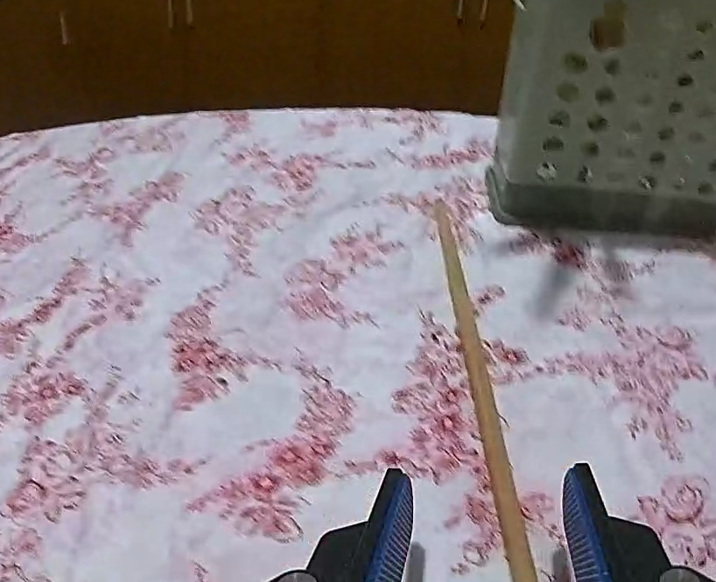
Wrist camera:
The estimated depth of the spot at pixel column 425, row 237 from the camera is 25 cm.
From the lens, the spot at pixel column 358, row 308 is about 22 cm away.
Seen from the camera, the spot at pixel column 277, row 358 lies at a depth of 20 cm.
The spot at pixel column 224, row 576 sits 14 cm from the camera.
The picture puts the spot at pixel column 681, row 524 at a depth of 14 cm.
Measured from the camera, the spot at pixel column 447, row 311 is 22 cm away.
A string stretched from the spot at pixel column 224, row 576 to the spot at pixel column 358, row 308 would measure 12 cm.
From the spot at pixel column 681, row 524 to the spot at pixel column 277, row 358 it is 15 cm.
